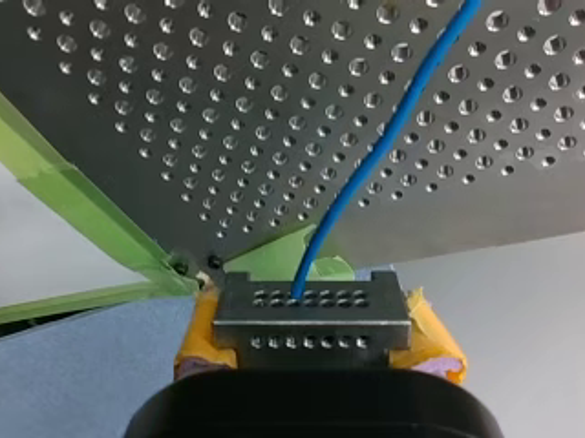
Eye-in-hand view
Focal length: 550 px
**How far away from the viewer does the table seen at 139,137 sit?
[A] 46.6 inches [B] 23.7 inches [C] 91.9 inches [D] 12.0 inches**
[D] 12.0 inches

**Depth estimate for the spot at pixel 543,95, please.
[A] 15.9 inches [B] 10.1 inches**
[B] 10.1 inches

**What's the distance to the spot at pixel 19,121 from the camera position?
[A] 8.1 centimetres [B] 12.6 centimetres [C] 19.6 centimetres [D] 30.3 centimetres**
[D] 30.3 centimetres

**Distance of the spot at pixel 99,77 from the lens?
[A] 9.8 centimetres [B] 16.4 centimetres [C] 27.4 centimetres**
[C] 27.4 centimetres

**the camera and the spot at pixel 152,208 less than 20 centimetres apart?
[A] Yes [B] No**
[B] No

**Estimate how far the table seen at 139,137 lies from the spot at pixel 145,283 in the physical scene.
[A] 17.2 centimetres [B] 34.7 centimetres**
[A] 17.2 centimetres

